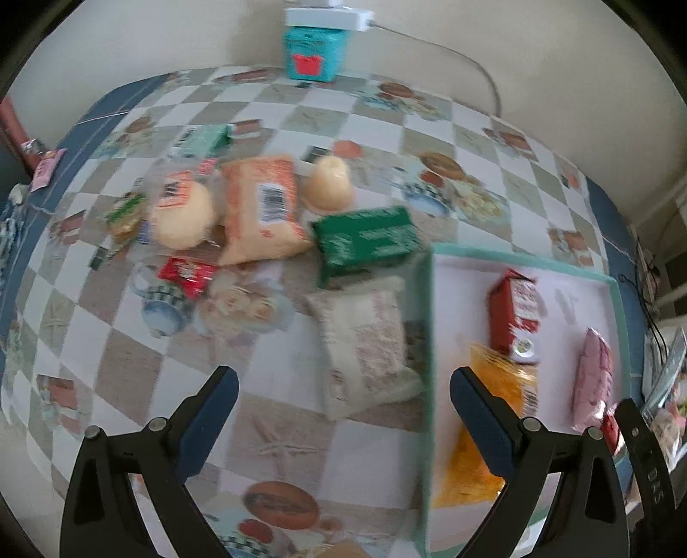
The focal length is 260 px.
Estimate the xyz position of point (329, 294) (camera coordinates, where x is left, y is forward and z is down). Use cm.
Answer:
(0.8, 17.4, 0.0)

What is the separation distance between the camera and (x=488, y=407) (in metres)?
0.07

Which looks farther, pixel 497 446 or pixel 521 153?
pixel 521 153

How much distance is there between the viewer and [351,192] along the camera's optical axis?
8.14 inches

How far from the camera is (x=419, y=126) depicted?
26.8 cm

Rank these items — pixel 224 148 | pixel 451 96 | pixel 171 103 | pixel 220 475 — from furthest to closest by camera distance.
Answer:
pixel 451 96 > pixel 171 103 > pixel 224 148 > pixel 220 475

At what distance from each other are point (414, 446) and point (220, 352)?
148 millimetres

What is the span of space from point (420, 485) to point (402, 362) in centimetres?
9.6

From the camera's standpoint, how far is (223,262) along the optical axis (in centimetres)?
17.0

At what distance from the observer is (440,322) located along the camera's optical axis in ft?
0.60

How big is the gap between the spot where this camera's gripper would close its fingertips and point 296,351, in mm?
51

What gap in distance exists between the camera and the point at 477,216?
0.743ft

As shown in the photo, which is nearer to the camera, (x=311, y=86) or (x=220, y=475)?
(x=220, y=475)

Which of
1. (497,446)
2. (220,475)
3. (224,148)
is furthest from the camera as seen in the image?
(224,148)

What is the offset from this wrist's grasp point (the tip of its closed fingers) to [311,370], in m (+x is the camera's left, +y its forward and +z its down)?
(0.020, 0.037, 0.015)

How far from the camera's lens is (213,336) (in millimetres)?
168

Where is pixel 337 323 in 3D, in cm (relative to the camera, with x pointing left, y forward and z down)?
(0.3, 16.0, 1.8)

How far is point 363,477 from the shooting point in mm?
146

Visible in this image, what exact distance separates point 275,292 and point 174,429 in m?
0.13

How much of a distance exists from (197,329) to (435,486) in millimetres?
198

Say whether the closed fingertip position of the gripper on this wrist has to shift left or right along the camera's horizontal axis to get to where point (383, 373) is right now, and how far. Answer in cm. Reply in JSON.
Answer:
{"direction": "right", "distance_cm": 2.5}

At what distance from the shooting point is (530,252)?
22.1cm

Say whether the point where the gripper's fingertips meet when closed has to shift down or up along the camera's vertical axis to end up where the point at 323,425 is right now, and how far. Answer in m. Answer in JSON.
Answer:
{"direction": "down", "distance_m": 0.050}

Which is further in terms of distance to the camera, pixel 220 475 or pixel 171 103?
pixel 171 103

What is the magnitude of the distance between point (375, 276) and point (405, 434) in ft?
0.38

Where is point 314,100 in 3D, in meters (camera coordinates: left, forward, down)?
(0.035, 0.268, -0.248)

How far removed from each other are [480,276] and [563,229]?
0.18 metres
